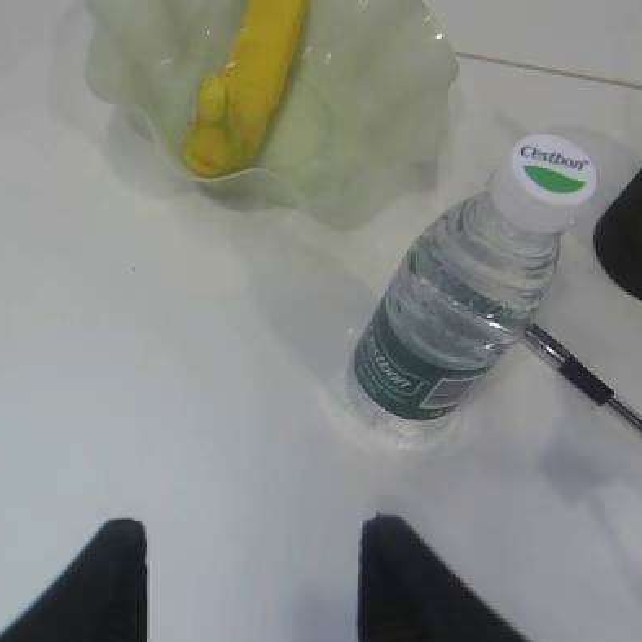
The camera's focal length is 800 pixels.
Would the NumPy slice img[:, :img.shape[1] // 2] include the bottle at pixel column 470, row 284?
no
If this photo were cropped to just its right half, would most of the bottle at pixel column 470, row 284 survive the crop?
yes
